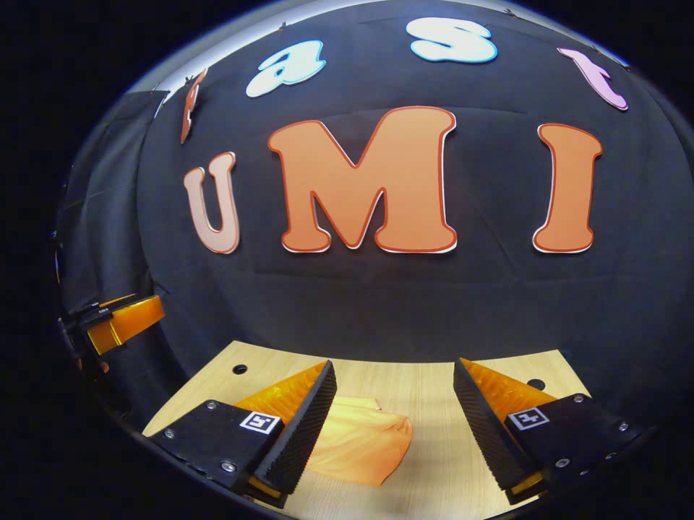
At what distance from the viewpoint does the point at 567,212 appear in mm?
272

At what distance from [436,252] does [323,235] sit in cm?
22.2

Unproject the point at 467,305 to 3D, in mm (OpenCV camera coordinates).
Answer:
(246, 107, 426)

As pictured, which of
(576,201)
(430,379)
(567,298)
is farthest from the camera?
(430,379)

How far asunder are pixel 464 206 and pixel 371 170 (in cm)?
17.7

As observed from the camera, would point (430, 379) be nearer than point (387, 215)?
No

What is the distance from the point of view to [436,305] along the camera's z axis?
450 millimetres

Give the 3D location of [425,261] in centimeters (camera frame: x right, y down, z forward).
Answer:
(14.6, 0.3, 41.7)

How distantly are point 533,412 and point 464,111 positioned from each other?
448 millimetres

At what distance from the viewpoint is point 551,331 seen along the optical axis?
1.233 ft

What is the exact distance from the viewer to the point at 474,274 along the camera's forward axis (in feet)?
1.290

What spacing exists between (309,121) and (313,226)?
244 mm

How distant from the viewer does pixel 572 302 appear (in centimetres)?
32.8

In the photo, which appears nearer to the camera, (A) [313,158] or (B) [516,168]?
(B) [516,168]

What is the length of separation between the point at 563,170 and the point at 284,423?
516 mm

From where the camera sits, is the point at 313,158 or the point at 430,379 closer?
the point at 313,158

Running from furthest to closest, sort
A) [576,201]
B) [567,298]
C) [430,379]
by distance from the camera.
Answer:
[430,379], [567,298], [576,201]

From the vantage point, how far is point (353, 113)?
0.350 m

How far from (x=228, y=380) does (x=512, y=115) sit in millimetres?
978

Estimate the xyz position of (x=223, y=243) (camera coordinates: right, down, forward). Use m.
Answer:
(-0.340, -0.053, 0.572)

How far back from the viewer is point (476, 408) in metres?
0.080

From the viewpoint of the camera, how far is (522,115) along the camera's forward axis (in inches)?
9.52

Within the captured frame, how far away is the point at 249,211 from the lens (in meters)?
0.500
